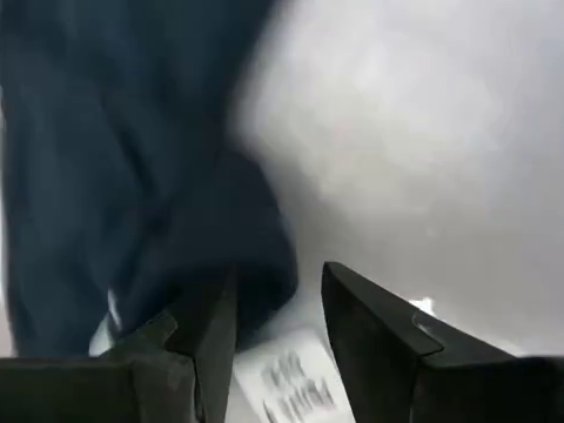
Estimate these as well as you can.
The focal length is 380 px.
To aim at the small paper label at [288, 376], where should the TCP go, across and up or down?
right 0.9 centimetres; down 6.4 centimetres
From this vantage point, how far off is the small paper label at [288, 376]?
16.1 centimetres
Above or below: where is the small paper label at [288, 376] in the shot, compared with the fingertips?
below
